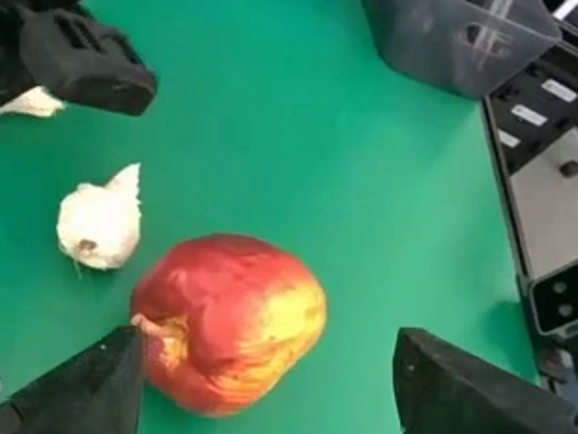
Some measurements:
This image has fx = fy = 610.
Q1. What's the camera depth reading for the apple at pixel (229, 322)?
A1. Around 22.8 cm.

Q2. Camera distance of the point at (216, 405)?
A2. Maybe 23.3 cm.

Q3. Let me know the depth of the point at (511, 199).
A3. I'd estimate 54.0 cm.

